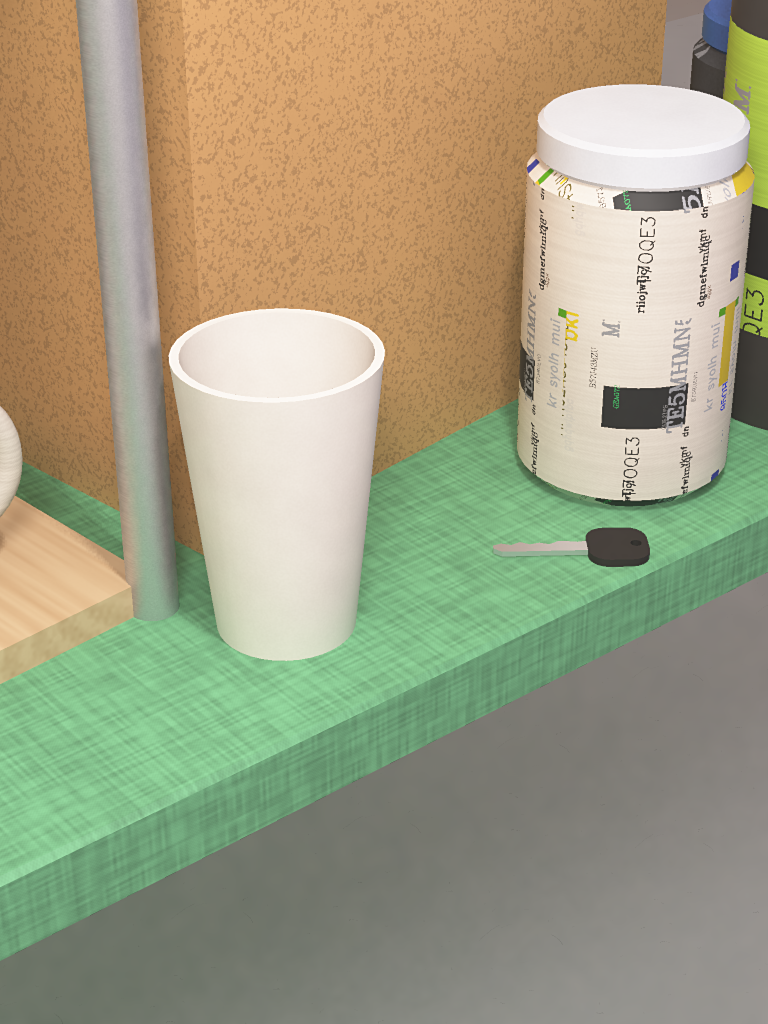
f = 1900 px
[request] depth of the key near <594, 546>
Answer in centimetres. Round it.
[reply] 68
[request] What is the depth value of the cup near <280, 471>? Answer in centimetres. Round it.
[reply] 58
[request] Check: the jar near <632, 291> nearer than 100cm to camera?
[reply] yes
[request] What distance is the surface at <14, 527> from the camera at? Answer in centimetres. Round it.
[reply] 67
